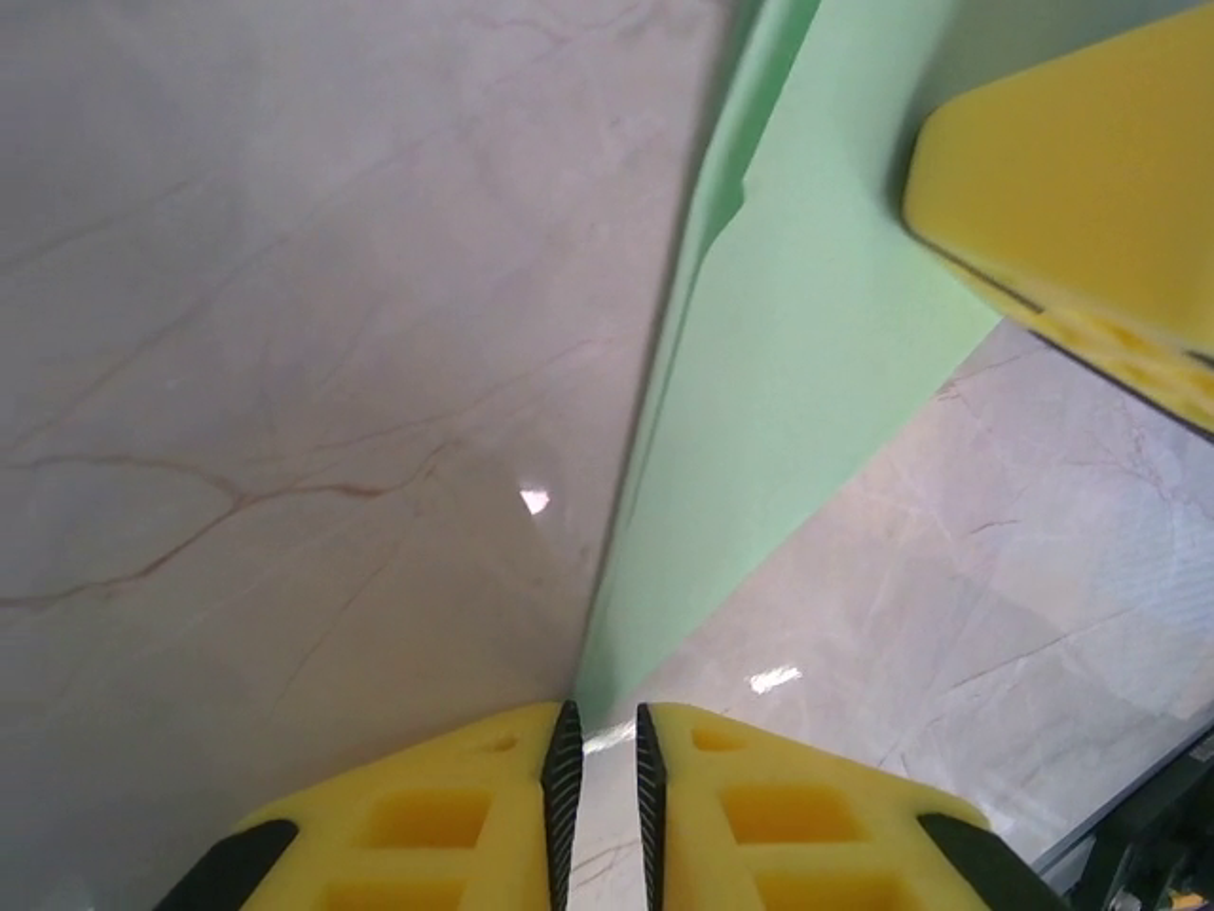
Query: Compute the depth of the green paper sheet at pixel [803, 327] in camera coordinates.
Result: 3.7 inches
